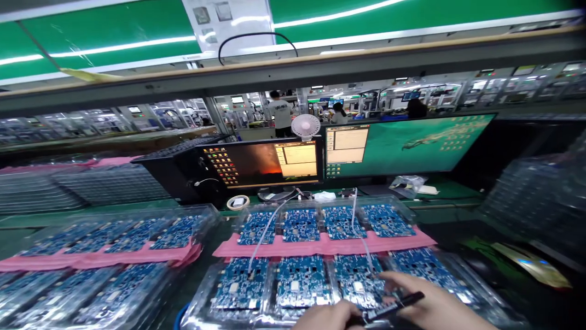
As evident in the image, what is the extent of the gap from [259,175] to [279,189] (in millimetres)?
158

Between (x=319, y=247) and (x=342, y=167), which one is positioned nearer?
(x=319, y=247)

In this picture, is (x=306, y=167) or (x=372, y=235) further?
(x=306, y=167)

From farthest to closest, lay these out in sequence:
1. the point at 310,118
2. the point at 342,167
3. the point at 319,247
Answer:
the point at 342,167 → the point at 310,118 → the point at 319,247

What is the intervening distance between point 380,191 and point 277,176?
468 mm

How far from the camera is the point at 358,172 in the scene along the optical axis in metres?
0.616

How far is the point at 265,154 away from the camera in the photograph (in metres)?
0.558

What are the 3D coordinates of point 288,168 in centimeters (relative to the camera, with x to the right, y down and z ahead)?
(-1.9, 1.8, 60.8)

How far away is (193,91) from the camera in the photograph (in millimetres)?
711

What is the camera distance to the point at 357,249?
374 millimetres

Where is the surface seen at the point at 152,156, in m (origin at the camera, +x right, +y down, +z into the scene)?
(-0.444, -0.034, 0.480)

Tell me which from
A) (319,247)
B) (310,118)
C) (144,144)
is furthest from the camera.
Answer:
(144,144)

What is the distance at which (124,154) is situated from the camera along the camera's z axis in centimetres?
111.0

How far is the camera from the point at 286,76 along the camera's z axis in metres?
0.444

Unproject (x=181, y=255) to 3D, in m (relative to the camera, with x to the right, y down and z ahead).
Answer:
(-0.295, 0.317, 0.403)

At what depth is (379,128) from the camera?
47.9 centimetres

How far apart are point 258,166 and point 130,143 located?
112.1cm

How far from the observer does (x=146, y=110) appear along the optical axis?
3659 millimetres

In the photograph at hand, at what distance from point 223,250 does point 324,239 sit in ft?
0.939

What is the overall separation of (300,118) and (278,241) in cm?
49.7

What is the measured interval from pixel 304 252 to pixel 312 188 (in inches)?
18.01

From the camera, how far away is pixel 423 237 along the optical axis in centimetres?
38.4
